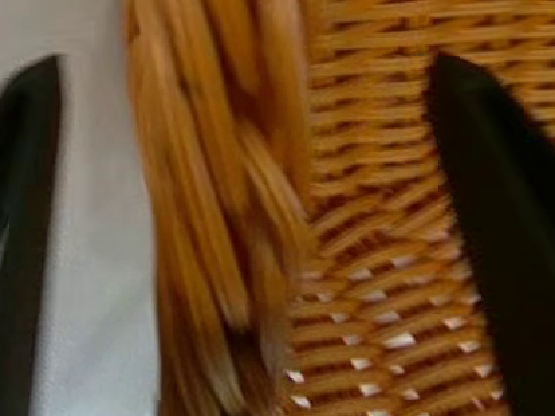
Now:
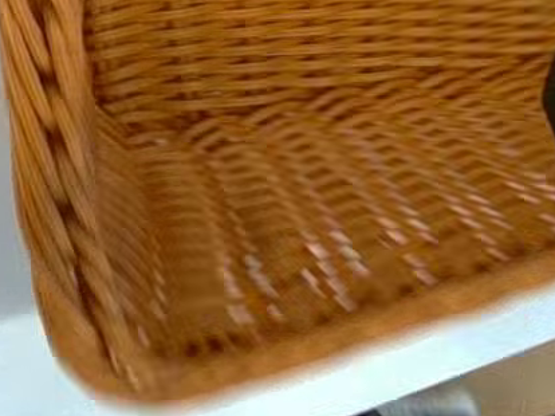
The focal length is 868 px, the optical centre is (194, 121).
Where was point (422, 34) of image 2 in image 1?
out of view
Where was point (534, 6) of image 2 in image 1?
out of view
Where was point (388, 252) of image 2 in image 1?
out of view
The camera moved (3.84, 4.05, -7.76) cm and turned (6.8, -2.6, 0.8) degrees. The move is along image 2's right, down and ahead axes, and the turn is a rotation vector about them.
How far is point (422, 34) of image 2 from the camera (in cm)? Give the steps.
Same point in image 1: out of view, so can't triangulate
Estimated depth ≈ 28.7 cm
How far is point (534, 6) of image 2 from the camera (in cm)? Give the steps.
Same point in image 1: out of view, so can't triangulate
Estimated depth ≈ 30.0 cm
